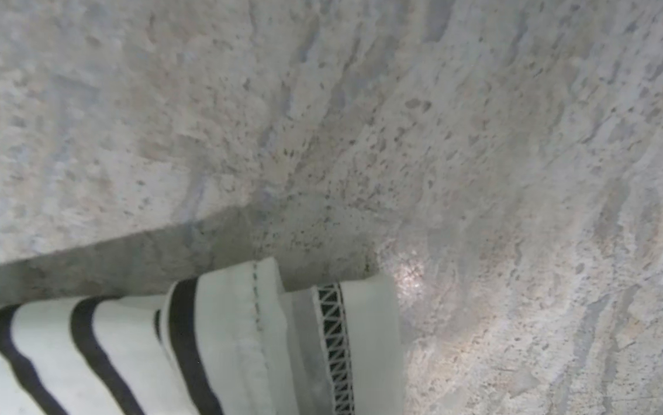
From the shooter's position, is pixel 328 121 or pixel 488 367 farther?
pixel 488 367

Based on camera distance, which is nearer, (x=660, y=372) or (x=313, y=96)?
(x=313, y=96)

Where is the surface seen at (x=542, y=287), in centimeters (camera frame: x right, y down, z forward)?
(5.7, 2.1, 10.6)

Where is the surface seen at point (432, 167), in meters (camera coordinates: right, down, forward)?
(0.024, -0.008, 0.094)

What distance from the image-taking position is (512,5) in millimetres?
86

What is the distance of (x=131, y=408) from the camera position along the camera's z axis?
9.5 cm

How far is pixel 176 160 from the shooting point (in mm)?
87

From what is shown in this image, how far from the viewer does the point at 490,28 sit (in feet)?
0.285

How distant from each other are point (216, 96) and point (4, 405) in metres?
0.088

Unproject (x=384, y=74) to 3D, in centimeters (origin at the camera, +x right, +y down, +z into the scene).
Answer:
(1.1, -2.6, 8.7)

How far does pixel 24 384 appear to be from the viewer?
0.297 feet

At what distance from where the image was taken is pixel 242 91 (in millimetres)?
85

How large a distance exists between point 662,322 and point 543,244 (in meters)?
0.048

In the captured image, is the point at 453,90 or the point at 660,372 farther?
the point at 660,372

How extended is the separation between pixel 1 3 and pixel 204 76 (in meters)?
0.038

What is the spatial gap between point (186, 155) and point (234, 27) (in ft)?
0.087

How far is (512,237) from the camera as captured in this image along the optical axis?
0.101 meters

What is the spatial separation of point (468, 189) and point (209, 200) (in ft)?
0.200

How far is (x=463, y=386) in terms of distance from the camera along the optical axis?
113 millimetres

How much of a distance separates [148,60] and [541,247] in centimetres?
10.1

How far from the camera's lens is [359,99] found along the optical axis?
0.289 feet
